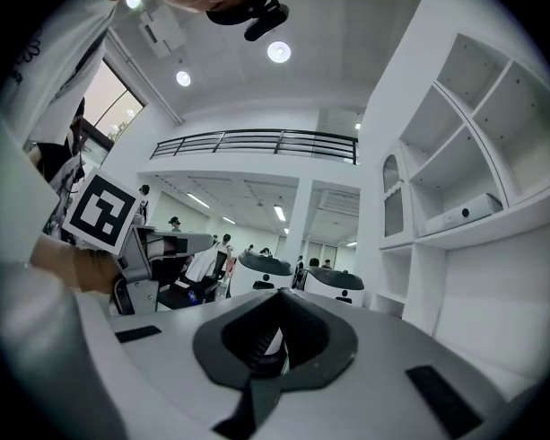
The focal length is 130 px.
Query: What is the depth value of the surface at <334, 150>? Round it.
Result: 236 centimeters
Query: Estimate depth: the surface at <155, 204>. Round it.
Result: 404 centimeters
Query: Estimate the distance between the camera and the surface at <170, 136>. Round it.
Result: 391 centimeters
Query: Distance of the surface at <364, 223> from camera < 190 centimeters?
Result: yes
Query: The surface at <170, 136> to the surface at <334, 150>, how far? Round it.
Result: 555 centimeters
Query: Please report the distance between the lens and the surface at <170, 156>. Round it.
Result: 303 centimeters
